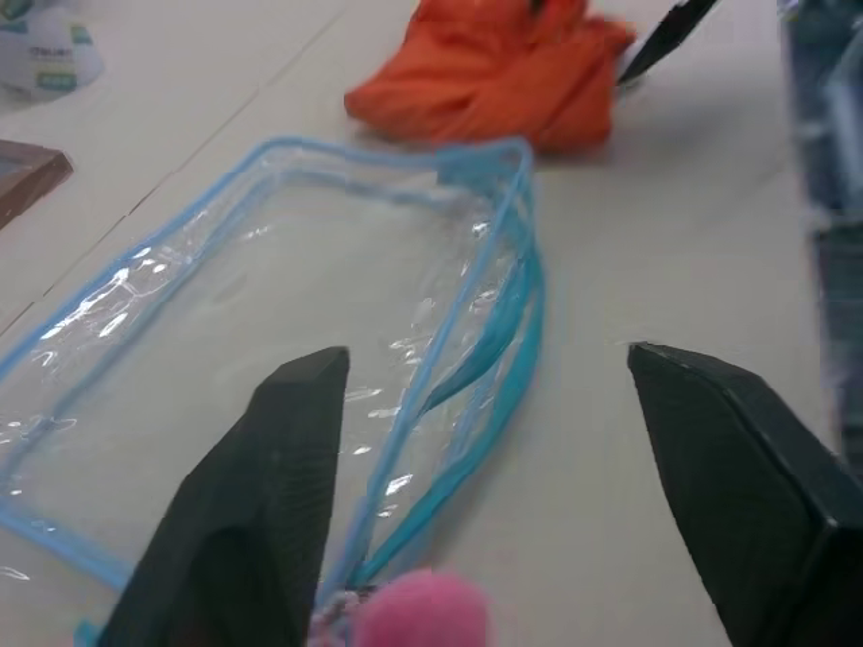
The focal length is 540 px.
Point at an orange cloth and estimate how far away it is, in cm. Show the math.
Position in the image: (480, 70)
Endpoints: (374, 76), (615, 76)
Apparent span = 615 - 374 = 241 px
Actual span ≈ 16.1 cm
Depth = focal length * actual span / apparent span = 540 * 16.1 / 241 = 36.1 cm
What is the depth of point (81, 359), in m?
0.255
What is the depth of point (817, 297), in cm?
27.5
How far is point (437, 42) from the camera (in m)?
0.374
